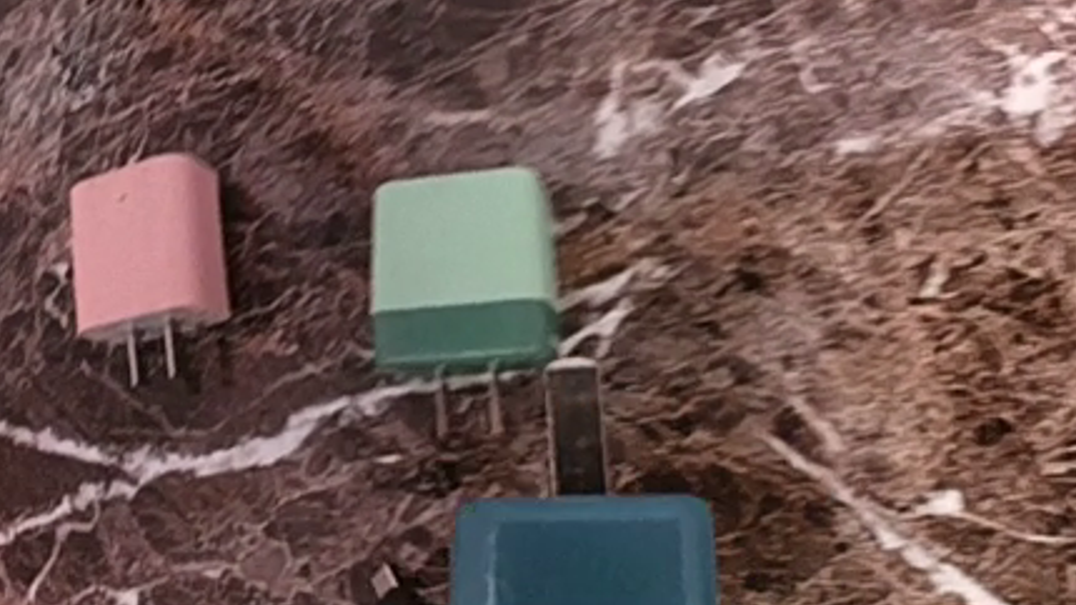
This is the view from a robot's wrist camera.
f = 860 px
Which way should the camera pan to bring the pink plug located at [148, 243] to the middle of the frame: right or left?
left
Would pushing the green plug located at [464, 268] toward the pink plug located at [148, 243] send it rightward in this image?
no
